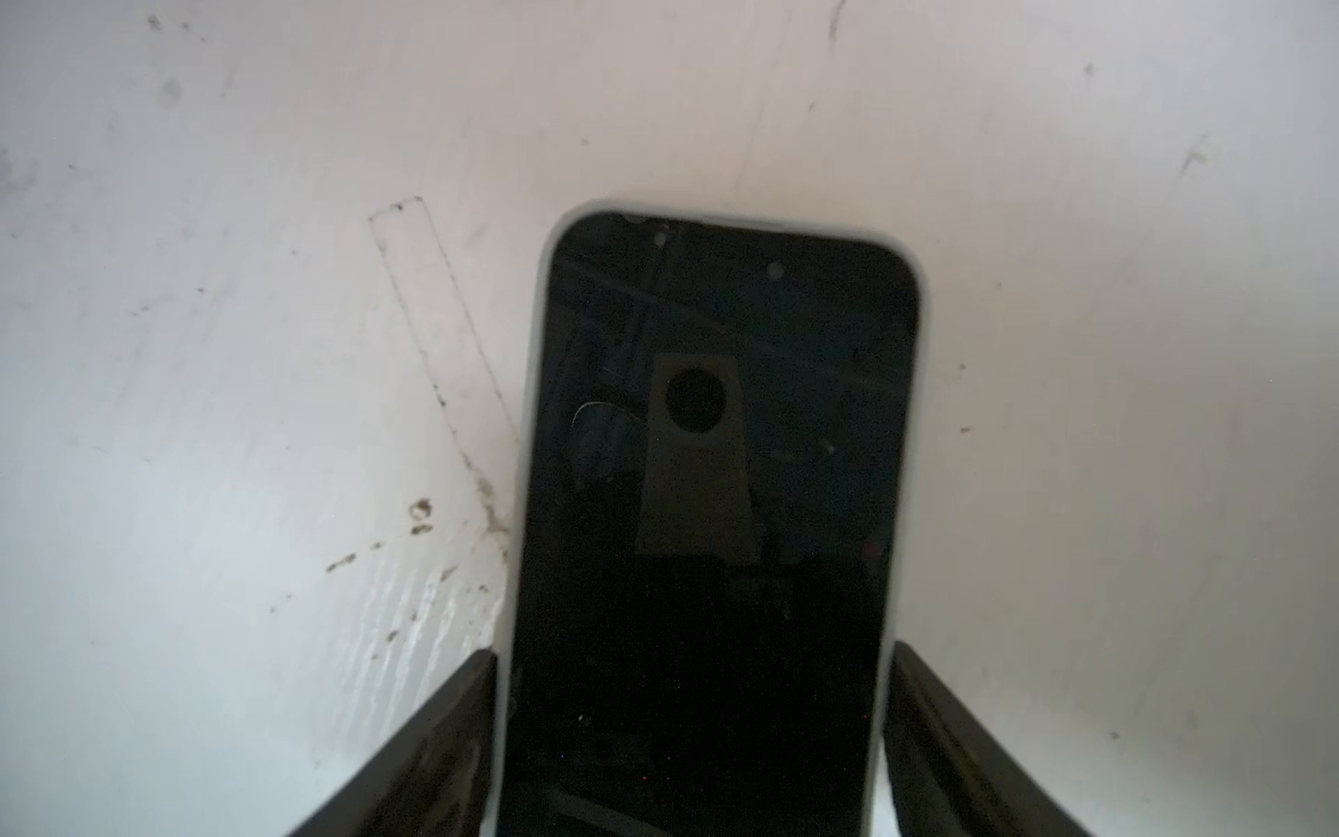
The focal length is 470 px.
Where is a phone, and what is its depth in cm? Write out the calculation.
Pixel: (621, 751)
Edge pixels: (523, 517), (890, 550)
Span in the image = sqrt((890 - 523)^2 + (550 - 517)^2) = 368 px
Actual span: about 6.9 cm
Depth = focal length * actual span / span in the image = 470 * 6.9 / 368 = 8.8 cm
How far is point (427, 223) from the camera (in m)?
0.095
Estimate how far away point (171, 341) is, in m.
0.093
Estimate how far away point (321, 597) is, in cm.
9.5
